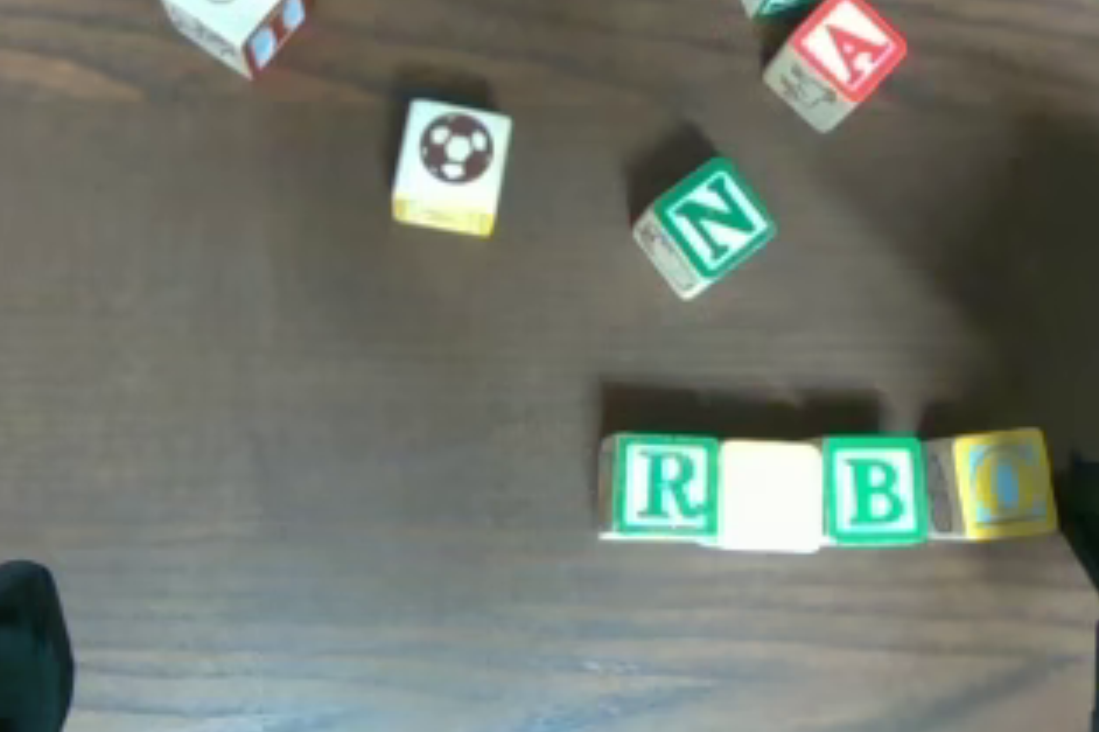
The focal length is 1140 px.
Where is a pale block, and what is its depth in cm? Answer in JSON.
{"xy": [453, 152], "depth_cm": 32.8}
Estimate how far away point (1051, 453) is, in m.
0.368
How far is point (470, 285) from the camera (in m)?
0.351
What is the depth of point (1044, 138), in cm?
39.6
